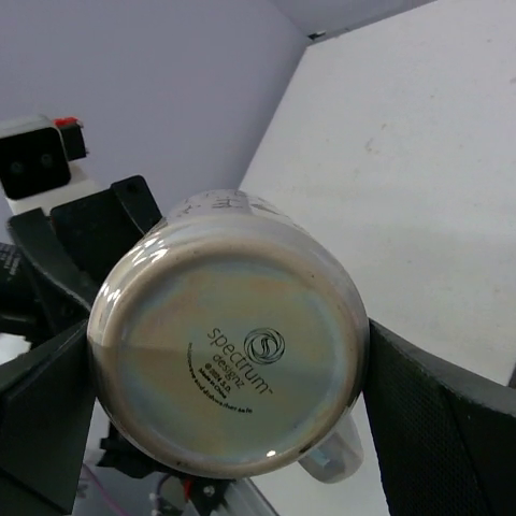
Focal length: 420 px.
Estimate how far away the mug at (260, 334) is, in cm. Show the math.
Actual size ~ 7.9 cm
Opposite edges: (88, 330), (367, 338)
Apparent size = sqrt((367 - 88)**2 + (338 - 330)**2) = 279 px
Depth = focal length * actual size / apparent size = 420 * 7.9 / 279 = 11.9 cm
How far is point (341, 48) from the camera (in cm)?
74.0
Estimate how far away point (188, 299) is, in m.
0.114
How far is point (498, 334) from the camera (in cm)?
36.0
